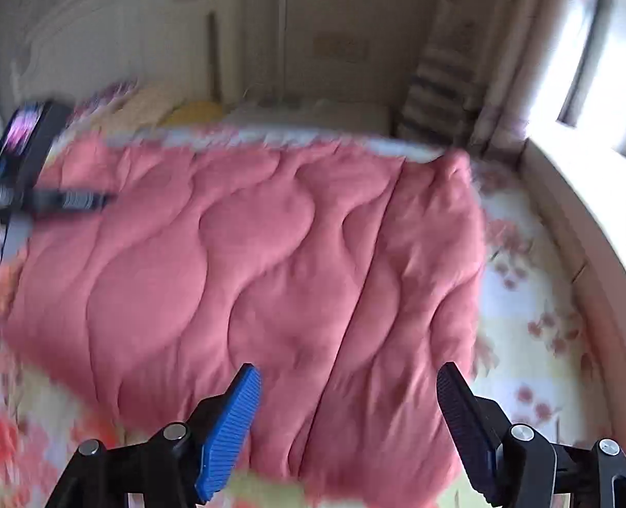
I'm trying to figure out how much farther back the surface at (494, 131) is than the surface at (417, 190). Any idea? 132 mm
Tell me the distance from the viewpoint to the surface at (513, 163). 384 mm
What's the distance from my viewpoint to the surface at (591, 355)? 186 mm
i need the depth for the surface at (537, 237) 288 mm
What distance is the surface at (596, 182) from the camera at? 273 mm
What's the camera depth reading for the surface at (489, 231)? 295 mm
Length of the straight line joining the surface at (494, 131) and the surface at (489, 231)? 189 mm
